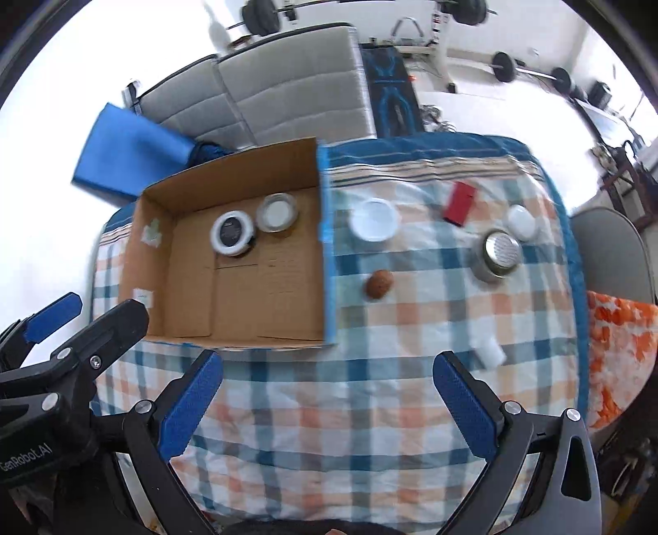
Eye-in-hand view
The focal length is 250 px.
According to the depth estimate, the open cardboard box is 37 cm from the camera.
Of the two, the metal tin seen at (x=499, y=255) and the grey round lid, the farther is the grey round lid.
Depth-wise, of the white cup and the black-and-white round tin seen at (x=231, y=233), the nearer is the white cup.
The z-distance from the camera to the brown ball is 31 cm.
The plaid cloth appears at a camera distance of 29 cm.
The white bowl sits 31 cm from the camera.
